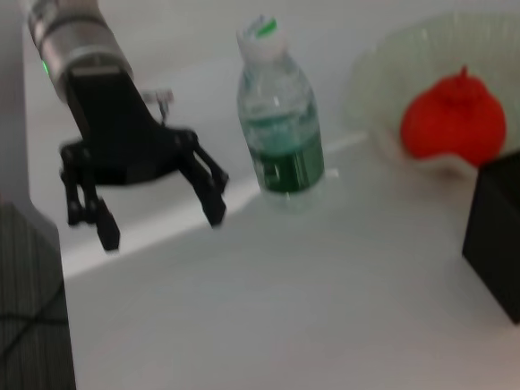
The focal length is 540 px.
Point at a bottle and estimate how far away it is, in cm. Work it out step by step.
Location: (275, 100)
Edges: (239, 118), (316, 107)
Apparent span = √((316 − 239)² + (118 − 107)²) = 78 px
True span ≈ 5.9 cm
Depth = focal length × true span / apparent span = 540 × 5.9 / 78 = 40.8 cm
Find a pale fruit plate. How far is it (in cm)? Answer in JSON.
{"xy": [506, 49], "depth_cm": 52.0}
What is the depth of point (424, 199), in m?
0.460
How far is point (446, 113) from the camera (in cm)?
44.4
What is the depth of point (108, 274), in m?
0.466
